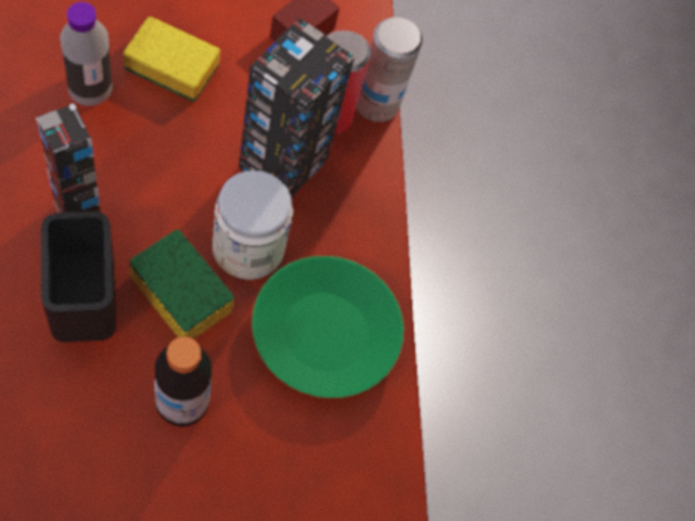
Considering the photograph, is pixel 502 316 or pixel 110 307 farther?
pixel 502 316

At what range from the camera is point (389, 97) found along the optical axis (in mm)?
1217

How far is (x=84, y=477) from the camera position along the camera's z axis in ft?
3.408

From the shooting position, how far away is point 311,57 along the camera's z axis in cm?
105.1

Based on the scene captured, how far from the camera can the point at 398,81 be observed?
119.0 cm

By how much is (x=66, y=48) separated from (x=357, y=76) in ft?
1.038

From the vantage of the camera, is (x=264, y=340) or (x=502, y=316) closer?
(x=264, y=340)

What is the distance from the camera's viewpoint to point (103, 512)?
3.370 feet

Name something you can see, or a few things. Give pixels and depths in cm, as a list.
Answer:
- bottle [182, 383]: 97.4 cm
- jar [252, 224]: 106.2 cm
- box [293, 104]: 103.9 cm

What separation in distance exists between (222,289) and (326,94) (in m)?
0.226

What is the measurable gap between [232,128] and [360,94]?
15.2 cm

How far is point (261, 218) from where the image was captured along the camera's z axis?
3.499 ft

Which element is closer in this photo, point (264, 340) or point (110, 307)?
point (110, 307)

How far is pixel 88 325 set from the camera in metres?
1.058

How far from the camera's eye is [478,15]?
236.1 centimetres

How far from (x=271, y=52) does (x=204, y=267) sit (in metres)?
0.232

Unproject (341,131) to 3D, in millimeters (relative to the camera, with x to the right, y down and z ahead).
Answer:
(-7, -149, 1246)

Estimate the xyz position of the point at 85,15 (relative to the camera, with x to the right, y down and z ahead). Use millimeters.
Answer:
(-276, -259, 1108)
